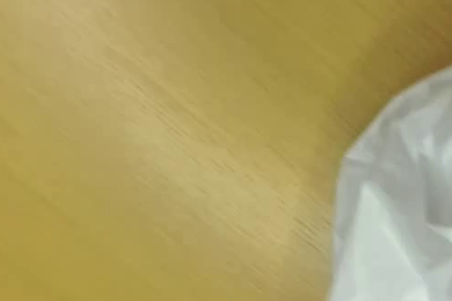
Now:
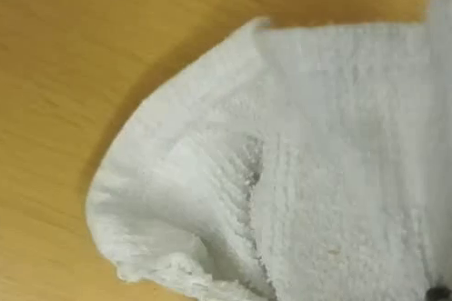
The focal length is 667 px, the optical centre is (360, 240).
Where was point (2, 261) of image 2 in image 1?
out of view
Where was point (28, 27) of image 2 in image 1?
out of view
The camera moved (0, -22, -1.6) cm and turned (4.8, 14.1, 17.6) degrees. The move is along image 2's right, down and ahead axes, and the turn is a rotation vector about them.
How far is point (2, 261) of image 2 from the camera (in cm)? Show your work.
Same point in image 1: out of view, so can't triangulate
Depth by eye: about 29.2 cm
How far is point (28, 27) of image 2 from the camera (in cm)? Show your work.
Same point in image 1: out of view, so can't triangulate
Depth by eye: about 25.4 cm
